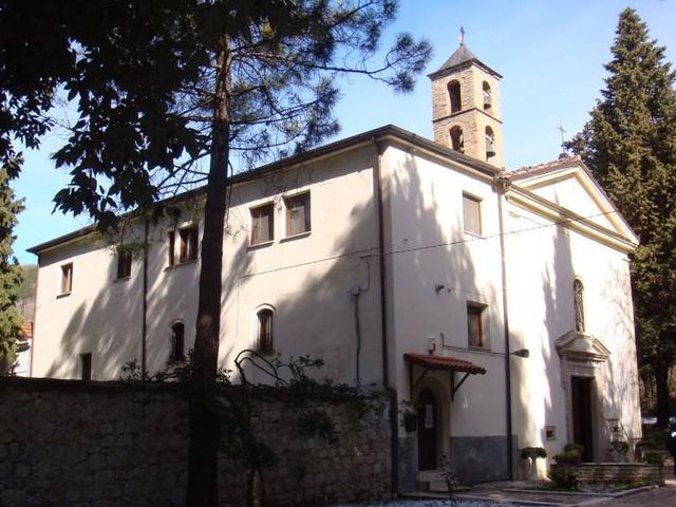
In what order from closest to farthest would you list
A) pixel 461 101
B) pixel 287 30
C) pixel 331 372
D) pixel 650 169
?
pixel 287 30, pixel 331 372, pixel 461 101, pixel 650 169

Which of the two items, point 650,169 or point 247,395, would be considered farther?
point 650,169

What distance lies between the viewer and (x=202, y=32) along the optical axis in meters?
5.74

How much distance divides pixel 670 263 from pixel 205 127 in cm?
2228

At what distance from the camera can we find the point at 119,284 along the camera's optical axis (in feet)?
76.5

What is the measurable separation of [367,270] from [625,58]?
20.3m

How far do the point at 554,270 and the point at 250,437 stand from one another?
42.6 ft

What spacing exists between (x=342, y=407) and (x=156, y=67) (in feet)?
30.5

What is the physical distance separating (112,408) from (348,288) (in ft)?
23.3

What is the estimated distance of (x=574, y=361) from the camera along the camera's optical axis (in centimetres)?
2133

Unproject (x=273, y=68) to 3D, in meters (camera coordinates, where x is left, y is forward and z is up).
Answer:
(1.03, 11.96, 2.93)

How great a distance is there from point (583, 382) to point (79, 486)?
16.5m

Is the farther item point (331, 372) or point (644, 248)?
point (644, 248)

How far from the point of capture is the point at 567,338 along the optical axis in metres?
21.0

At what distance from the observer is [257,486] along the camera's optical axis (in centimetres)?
1243

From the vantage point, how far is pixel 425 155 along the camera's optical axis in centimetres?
1755

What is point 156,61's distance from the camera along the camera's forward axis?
6.27m

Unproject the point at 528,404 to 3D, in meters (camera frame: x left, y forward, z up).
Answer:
(-4.79, 19.00, -3.78)

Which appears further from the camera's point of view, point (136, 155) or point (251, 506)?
point (251, 506)

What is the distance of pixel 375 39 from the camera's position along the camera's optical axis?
11.4m

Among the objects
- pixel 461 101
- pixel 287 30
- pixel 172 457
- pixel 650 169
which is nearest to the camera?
pixel 287 30

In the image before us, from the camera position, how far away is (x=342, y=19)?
37.2ft

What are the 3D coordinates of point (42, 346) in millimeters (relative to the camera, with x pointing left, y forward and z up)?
(10232, 26219, -3240)
